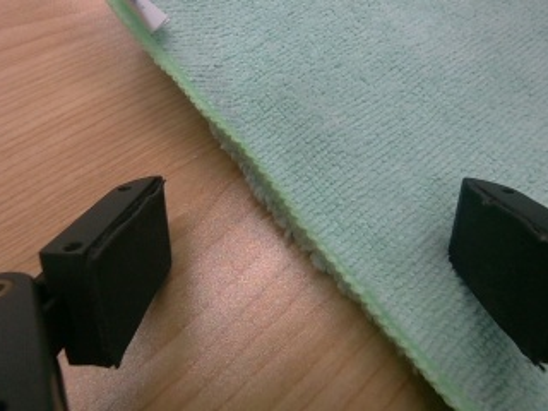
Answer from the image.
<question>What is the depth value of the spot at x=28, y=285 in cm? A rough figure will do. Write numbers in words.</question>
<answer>six centimetres</answer>
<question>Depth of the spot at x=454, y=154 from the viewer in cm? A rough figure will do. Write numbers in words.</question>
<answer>ten centimetres</answer>
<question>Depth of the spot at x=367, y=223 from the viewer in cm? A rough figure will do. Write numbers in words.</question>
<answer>nine centimetres</answer>
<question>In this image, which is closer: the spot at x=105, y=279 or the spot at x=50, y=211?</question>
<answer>the spot at x=105, y=279</answer>
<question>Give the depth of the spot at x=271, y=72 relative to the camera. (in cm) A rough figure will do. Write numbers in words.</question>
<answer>eleven centimetres</answer>
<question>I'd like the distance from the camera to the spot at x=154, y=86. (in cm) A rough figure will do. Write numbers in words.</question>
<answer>thirteen centimetres</answer>
